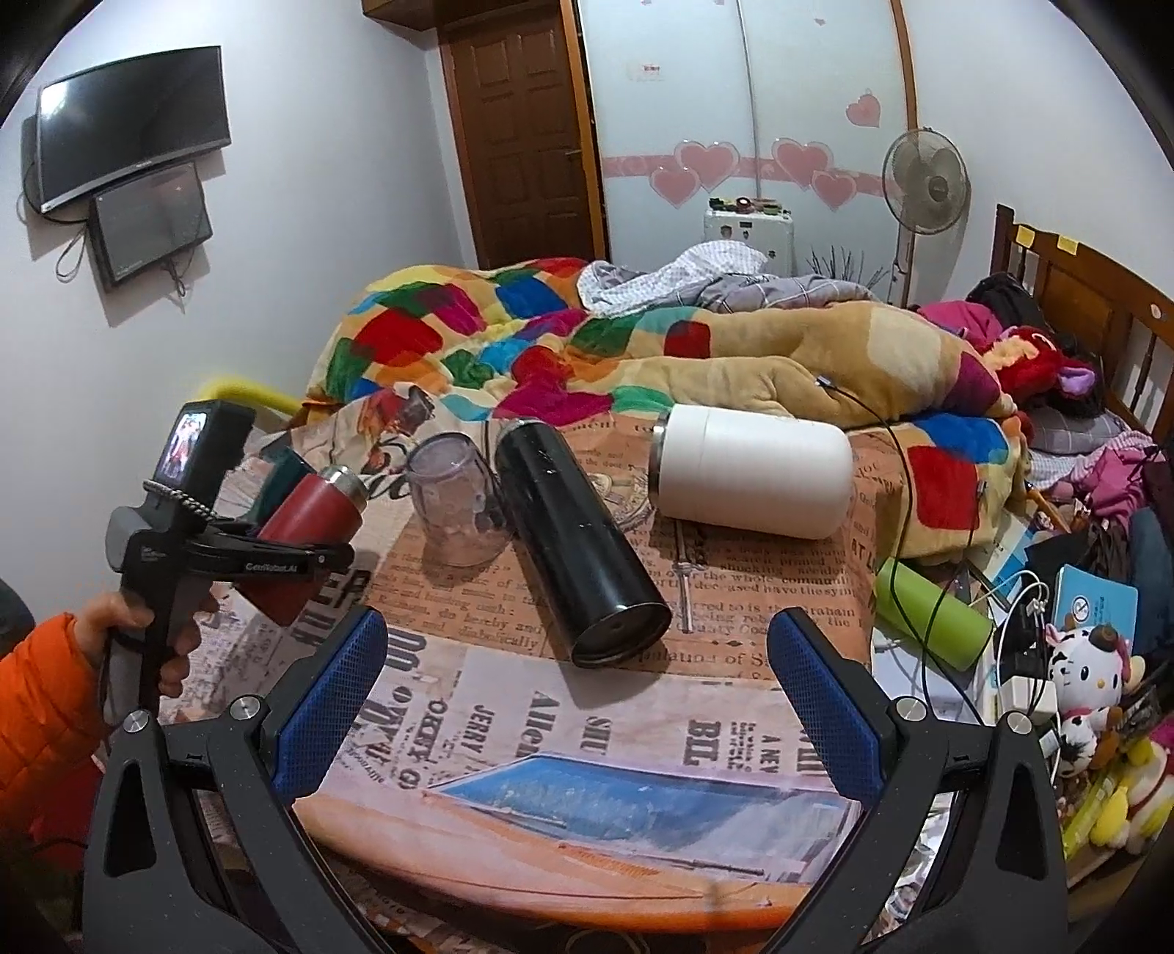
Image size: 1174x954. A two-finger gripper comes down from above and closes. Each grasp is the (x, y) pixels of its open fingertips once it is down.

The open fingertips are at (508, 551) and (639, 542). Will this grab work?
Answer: Yes

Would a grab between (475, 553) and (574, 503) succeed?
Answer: No

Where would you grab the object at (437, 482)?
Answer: [[509, 549], [616, 506]]

